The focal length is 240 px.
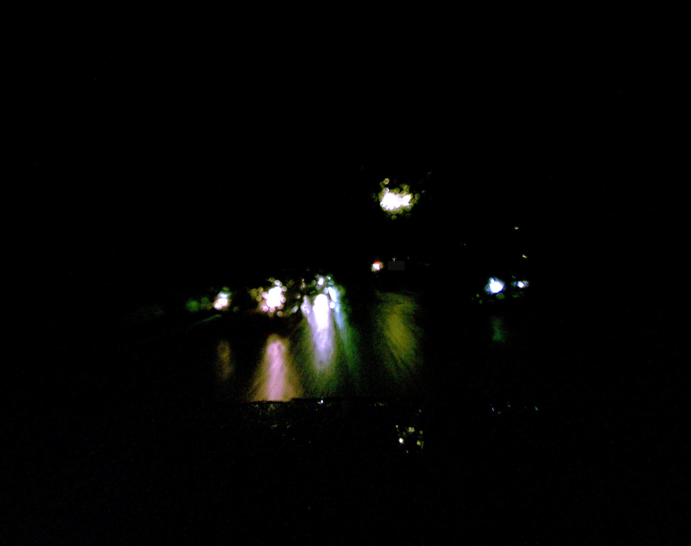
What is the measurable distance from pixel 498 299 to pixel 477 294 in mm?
752

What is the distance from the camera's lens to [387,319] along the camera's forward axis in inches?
313

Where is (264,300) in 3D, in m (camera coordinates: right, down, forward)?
(-2.35, 0.69, 6.91)

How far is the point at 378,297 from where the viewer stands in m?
14.2

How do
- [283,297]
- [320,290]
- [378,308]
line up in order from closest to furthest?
[283,297]
[378,308]
[320,290]

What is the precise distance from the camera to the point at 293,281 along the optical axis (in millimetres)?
8905

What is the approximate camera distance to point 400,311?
9.20 m

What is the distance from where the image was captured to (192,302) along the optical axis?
8.98 meters

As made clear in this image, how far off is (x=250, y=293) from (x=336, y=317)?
305cm

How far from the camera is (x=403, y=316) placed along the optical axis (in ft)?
26.9

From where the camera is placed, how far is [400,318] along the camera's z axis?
8103 millimetres

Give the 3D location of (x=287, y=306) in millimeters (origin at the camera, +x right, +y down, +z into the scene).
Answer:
(-1968, 1037, 8040)

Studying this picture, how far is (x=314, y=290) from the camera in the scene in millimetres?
17111

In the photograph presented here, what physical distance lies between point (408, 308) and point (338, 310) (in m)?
2.88

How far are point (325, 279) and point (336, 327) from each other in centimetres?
1050

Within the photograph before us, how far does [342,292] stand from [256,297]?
1108 centimetres

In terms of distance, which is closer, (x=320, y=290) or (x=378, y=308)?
(x=378, y=308)

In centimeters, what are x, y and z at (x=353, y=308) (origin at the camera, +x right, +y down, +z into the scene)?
(29, 140, 1055)

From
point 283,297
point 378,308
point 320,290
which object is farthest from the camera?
point 320,290

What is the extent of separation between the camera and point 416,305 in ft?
39.8

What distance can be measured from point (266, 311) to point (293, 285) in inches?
91.6
